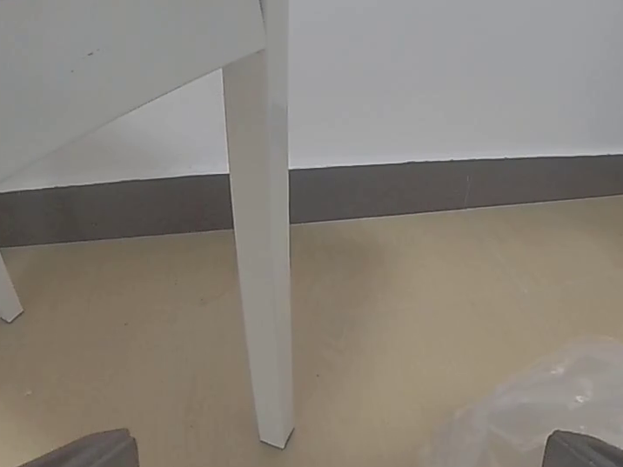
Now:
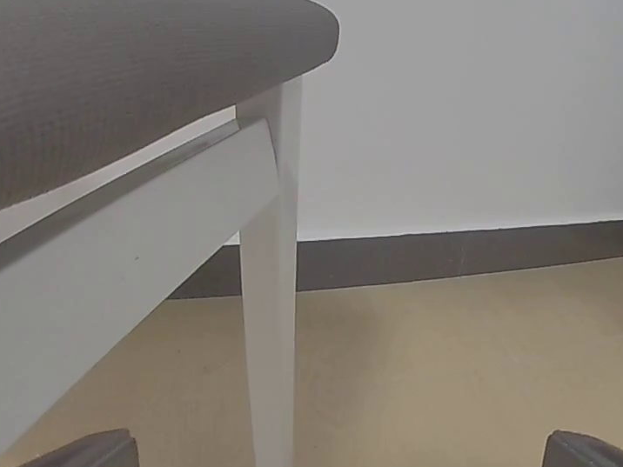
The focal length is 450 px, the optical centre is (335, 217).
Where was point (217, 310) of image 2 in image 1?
[213, 243]
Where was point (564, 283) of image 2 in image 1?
[572, 217]
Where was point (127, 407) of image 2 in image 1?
[122, 341]
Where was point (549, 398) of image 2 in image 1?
[560, 329]
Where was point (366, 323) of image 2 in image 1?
[369, 253]
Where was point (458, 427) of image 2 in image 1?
[466, 355]
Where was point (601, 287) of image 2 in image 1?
[611, 222]
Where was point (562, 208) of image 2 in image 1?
[570, 138]
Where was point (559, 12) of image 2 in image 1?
out of view
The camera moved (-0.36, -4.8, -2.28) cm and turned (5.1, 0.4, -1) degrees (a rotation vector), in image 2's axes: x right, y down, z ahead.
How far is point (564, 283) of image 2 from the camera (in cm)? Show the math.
In image 1: (572, 217)
Lens distortion: too large to triangulate
Estimated depth ≈ 76.5 cm
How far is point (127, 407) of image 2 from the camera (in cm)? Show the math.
In image 1: (122, 341)
Lens distortion: too large to triangulate
Estimated depth ≈ 48.3 cm
